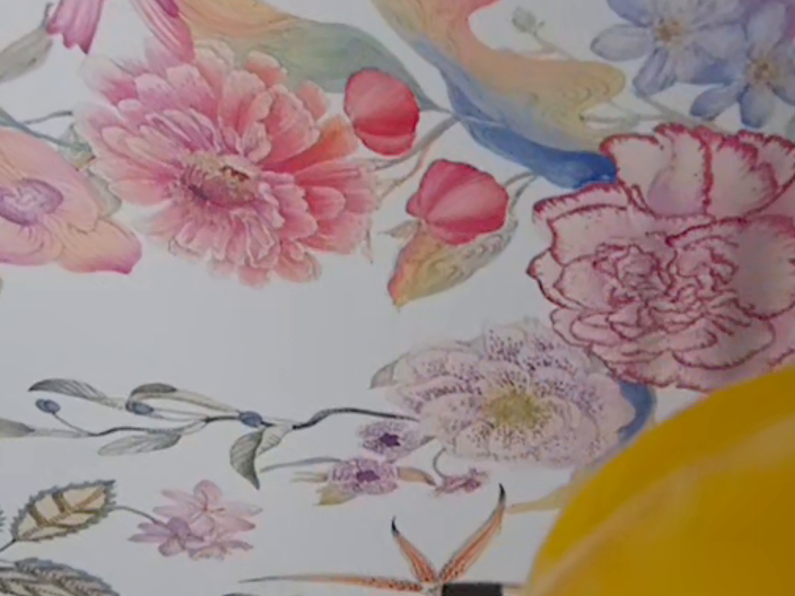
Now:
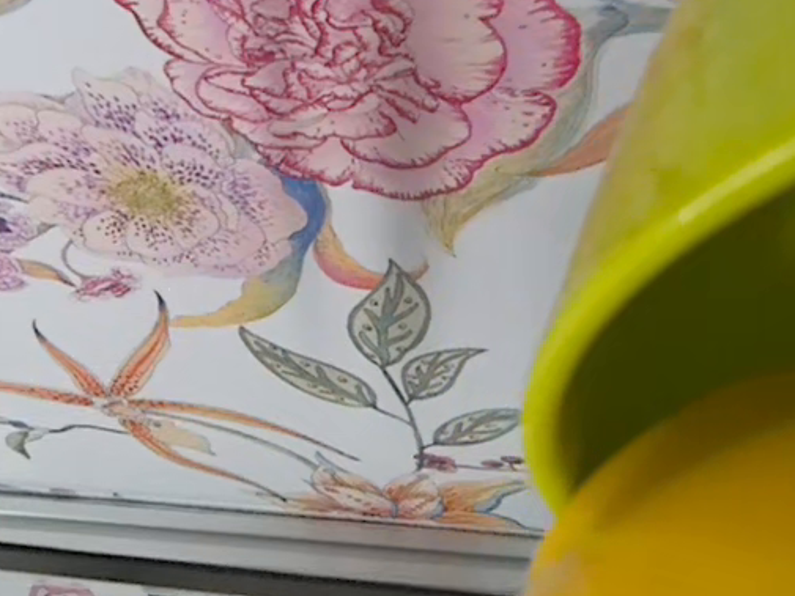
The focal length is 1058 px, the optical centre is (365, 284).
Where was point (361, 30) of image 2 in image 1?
[700, 276]
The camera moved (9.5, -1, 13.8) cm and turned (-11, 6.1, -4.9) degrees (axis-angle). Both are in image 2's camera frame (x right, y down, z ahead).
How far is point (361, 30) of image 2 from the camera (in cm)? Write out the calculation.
Same point in image 1: (700, 276)
Lens distortion: small, but non-square pixels can throw off triangulation
Depth by eye ≈ 29.9 cm
